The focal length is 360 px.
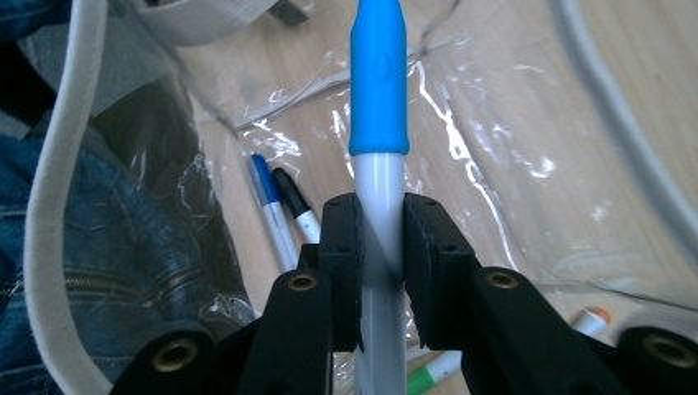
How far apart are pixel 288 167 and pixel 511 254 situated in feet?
0.674

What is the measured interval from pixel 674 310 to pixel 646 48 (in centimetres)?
23.6

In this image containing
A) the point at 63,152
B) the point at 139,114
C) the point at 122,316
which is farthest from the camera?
the point at 139,114

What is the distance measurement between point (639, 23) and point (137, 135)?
0.493m

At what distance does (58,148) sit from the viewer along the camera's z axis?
0.114 m

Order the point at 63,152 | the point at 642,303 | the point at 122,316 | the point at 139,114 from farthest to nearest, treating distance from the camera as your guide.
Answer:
1. the point at 139,114
2. the point at 642,303
3. the point at 122,316
4. the point at 63,152

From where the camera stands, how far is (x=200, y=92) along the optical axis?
33.3 cm

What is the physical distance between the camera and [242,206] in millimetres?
310

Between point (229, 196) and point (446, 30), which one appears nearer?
point (229, 196)

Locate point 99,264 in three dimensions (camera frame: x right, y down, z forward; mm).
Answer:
(-186, 50, 266)

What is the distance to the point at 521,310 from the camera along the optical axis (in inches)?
2.39

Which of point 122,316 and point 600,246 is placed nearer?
point 122,316

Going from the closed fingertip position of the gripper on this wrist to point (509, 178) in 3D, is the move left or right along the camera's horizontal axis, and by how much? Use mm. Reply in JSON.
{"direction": "right", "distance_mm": 133}

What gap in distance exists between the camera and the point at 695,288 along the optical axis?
0.969 ft

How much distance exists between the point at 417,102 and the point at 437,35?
2.83 inches

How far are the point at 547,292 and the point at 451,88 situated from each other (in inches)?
7.71

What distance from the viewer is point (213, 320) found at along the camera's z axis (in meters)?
0.312

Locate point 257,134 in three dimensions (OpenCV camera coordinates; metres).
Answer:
(-0.082, -0.057, 0.323)

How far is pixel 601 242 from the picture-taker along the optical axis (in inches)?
11.94

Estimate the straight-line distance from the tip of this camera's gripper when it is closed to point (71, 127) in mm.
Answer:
104

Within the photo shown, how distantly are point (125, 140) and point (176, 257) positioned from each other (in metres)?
0.129

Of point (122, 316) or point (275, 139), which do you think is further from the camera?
point (275, 139)

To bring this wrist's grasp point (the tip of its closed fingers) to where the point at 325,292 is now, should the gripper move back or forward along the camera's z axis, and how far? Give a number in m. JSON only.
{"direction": "back", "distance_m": 0.046}

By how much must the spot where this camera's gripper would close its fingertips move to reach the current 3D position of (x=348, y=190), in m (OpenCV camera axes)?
(-0.009, -0.013, 0.201)

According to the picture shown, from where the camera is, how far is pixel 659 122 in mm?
320

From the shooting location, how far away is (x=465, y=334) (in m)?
0.075

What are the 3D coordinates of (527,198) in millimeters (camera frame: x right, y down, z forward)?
(156, 1, 311)
